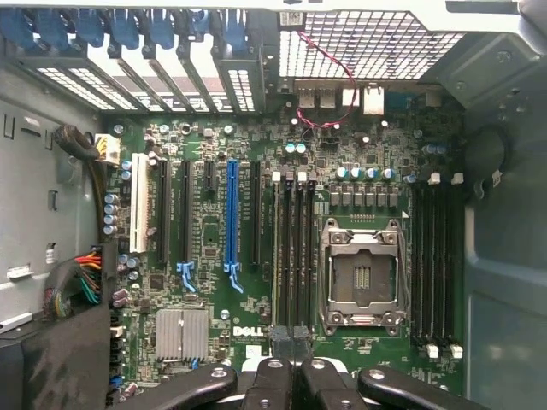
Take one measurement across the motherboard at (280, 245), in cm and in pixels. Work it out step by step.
Real size ~ 30.6 cm
Endpoints: (119, 246), (462, 244)
Apparent size = sqrt((462 - 119)**2 + (246 - 244)**2) = 343 px
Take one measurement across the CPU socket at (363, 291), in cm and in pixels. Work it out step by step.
Real size ~ 8.4 cm
Endpoints: (363, 230), (363, 325)
Apparent size = 325 - 230 = 95 px
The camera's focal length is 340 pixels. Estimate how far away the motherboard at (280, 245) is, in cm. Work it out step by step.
Distance = focal length * real size / apparent size = 340 * 30.6 / 343 = 30.3 cm
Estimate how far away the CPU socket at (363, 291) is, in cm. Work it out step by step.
Distance = focal length * real size / apparent size = 340 * 8.4 / 95 = 30.1 cm
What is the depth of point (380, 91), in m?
0.275
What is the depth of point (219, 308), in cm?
30.0
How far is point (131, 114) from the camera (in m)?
0.306
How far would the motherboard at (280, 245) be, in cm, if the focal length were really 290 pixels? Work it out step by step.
Distance = focal length * real size / apparent size = 290 * 30.6 / 343 = 25.9 cm
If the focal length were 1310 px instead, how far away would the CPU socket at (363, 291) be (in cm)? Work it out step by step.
Distance = focal length * real size / apparent size = 1310 * 8.4 / 95 = 115.8 cm
